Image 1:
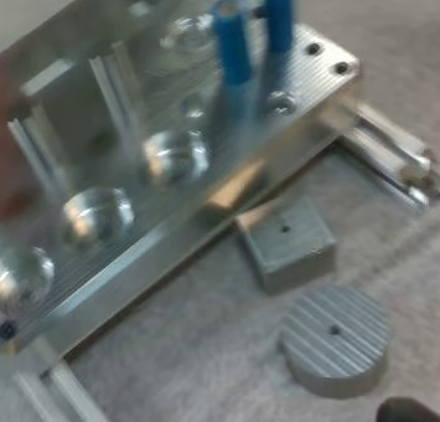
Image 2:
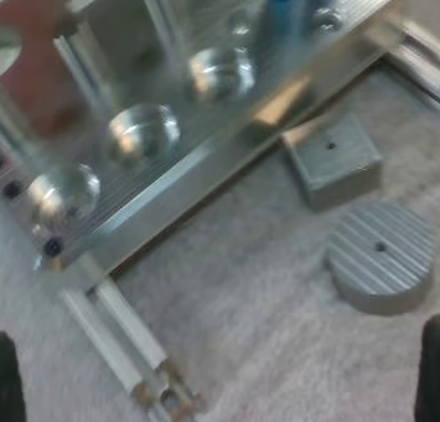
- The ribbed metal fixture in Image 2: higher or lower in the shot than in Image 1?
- higher
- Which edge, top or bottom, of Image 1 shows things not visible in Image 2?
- top
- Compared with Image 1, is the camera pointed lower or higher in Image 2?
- lower
